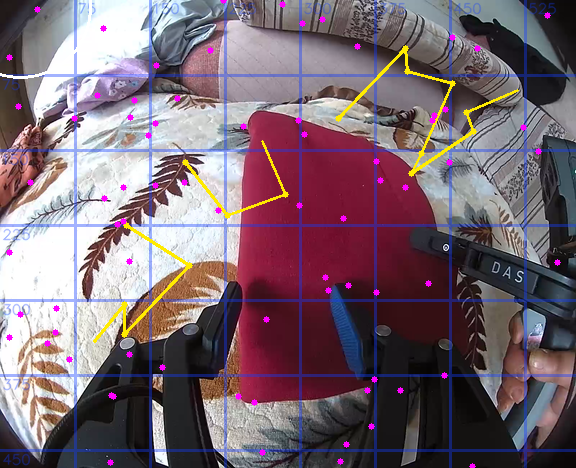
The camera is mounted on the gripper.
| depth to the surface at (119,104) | 311 mm |
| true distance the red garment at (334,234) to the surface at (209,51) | 486 mm |
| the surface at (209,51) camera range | 340 mm |
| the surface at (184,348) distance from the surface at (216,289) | 105 mm |
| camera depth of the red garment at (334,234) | 152 mm |
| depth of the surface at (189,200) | 219 mm |
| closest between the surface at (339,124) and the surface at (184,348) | the surface at (184,348) |
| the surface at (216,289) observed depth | 169 mm |
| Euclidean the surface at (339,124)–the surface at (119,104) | 463 mm |
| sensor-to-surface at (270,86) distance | 410 mm |
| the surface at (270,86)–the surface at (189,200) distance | 355 mm |
